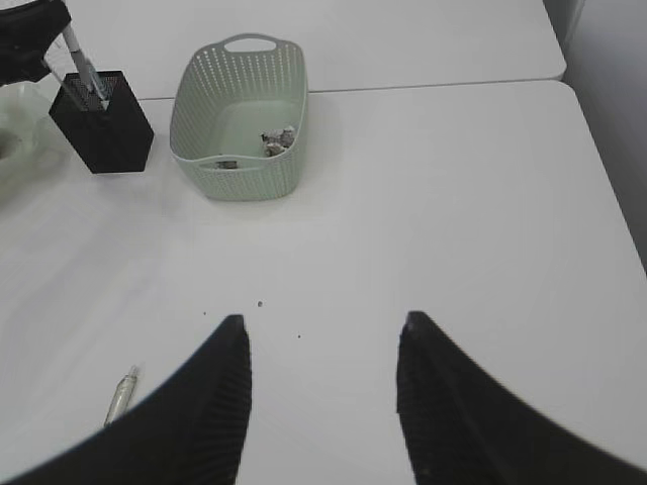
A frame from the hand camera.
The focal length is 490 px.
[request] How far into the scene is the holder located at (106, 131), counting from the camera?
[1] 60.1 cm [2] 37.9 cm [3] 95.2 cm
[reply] 1
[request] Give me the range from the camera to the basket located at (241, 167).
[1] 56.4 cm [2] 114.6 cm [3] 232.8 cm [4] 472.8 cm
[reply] 1
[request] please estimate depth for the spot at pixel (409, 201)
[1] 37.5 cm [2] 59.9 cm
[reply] 2
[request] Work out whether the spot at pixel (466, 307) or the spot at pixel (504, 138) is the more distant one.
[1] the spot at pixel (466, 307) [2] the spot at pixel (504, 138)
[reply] 2
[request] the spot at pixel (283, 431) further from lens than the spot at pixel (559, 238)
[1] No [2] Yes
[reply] 1
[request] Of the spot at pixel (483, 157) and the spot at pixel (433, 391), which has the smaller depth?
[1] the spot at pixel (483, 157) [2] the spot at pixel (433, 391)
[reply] 2
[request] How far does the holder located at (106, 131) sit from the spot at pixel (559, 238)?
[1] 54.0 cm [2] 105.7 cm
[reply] 1
